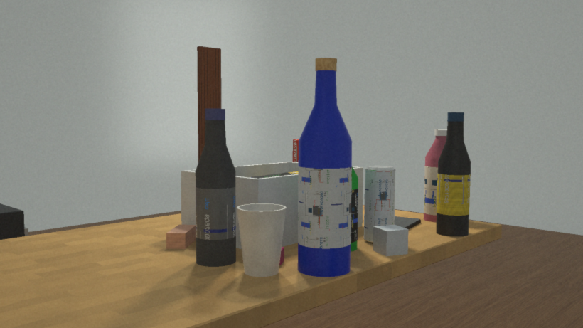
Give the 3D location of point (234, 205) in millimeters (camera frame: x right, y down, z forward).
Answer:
(-85, 63, 818)

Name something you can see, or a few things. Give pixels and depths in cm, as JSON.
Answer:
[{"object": "cup", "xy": [261, 237], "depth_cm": 74.3}, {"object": "bottle", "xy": [324, 182], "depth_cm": 74.3}, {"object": "block", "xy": [180, 237], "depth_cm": 91.1}]

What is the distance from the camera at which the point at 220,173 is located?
0.795 metres

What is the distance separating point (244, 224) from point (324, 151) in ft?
0.482

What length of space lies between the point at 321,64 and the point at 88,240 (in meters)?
0.530

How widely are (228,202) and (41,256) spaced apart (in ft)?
1.035

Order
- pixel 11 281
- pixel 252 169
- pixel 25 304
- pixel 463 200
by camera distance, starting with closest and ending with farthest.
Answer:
1. pixel 25 304
2. pixel 11 281
3. pixel 463 200
4. pixel 252 169

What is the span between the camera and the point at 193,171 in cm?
99.3

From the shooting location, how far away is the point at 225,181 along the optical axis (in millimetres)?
799

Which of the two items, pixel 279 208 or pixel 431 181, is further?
pixel 431 181

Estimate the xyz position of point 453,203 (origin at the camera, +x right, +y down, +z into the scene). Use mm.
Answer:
(300, 73, 1011)

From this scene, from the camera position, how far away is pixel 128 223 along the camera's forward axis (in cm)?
113.4

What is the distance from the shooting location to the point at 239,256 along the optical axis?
34.04 inches

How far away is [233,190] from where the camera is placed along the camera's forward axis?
813 millimetres

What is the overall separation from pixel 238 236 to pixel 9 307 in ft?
1.221

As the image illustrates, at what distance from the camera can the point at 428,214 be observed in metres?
1.167

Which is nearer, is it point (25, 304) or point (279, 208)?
point (25, 304)

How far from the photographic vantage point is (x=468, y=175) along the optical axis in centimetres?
101.5
